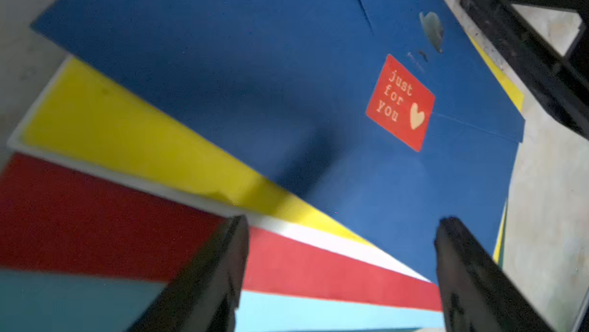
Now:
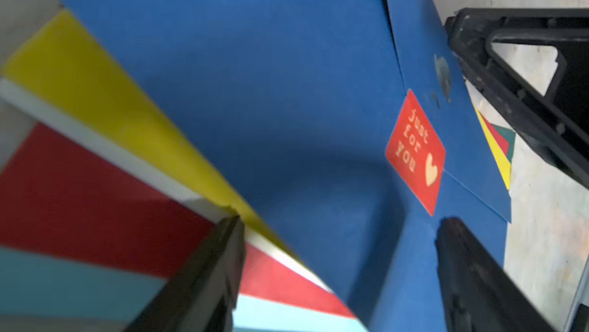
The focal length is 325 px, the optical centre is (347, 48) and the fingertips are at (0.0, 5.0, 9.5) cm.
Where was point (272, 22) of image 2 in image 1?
[254, 24]
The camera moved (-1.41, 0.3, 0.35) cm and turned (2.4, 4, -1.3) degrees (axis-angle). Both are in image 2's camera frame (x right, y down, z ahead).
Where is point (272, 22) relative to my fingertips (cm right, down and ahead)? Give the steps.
In image 1: (254, 24)
Lens distortion: small
With the camera's turn undone = (254, 24) rotated by (-2.4, -4, 1.3) degrees = (230, 35)
Shift in x = 230 − 272 = -42 px
Pixels from centre = 230 − 347 = -117 px
Depth = (focal length × move right − pixels from centre × move ahead) / shift = (325 × (-1.41) − (-117) × 0.35) / (-42) = (-458.25 − (-40.95)) / (-42) = -417.3 / (-42) = 9.9 cm
Right of the camera = (x − centre x) × depth / focal length = (272 − 347) × 9.9 / 325 = -2.3 cm
Down from the camera = (y − centre y) × depth / focal length = (22 − 48) × 9.9 / 325 = -0.8 cm
From the fingertips = (right, down, depth) − fingertips = (-2.3, -0.8, 9.9) − (0.0, 5.0, 9.5) = (-2.3, -5.8, 0.4) cm
Is that point where the fingertips would close? no
